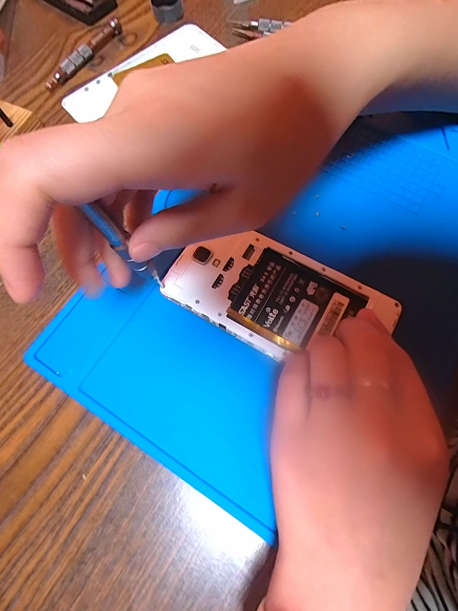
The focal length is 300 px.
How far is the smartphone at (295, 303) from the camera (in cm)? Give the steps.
Opposite edges: (206, 243), (391, 333)
Real size across the line of sight ≈ 13.1 cm
Apparent size = √((391 − 206)² + (333 − 243)²) = 206 px
Depth = focal length × real size ÷ apparent size = 300 × 13.1 ÷ 206 = 19.1 cm
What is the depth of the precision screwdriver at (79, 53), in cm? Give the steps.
Opposite edges: (46, 87), (120, 22)
Real size across the line of sight ≈ 8.9 cm
Apparent size = √((120 − 46)² + (87 − 22)²) = 98 px
Depth = focal length × real size ÷ apparent size = 300 × 8.9 ÷ 98 = 27.2 cm
